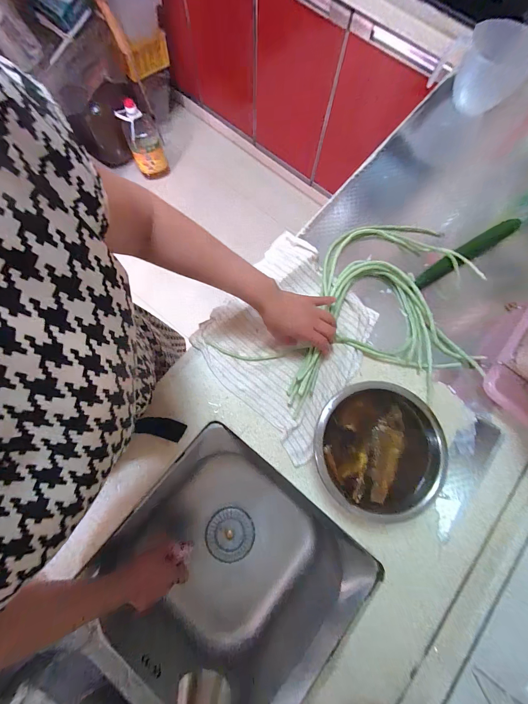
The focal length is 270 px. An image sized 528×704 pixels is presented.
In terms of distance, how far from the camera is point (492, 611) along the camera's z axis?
0.38 metres

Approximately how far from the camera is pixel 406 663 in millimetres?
396

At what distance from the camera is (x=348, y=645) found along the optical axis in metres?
0.41

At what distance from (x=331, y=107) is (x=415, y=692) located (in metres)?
1.58

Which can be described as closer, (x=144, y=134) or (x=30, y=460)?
(x=30, y=460)

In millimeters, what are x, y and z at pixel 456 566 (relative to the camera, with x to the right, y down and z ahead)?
(307, 343, 428)

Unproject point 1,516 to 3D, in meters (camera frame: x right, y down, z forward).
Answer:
(-0.172, 0.108, 0.176)

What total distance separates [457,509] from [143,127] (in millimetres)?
1718

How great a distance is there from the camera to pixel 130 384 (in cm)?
23.0

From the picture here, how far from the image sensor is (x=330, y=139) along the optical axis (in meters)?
1.17

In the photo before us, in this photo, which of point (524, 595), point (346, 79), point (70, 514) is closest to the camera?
point (70, 514)

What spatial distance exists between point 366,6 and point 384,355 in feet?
3.32

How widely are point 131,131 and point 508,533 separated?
1.82 m

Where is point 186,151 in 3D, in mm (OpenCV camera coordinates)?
(-431, -1110, 1485)

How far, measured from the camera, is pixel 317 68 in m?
1.09

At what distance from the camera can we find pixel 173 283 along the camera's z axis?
3.347 ft

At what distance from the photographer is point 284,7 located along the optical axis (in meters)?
0.93

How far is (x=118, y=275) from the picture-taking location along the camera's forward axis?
0.679ft

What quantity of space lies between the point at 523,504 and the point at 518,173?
2.828 feet

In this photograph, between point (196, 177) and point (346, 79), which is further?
point (196, 177)

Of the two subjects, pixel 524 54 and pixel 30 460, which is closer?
pixel 30 460

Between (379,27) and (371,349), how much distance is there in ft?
3.12

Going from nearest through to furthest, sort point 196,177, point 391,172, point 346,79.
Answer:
point 391,172, point 346,79, point 196,177
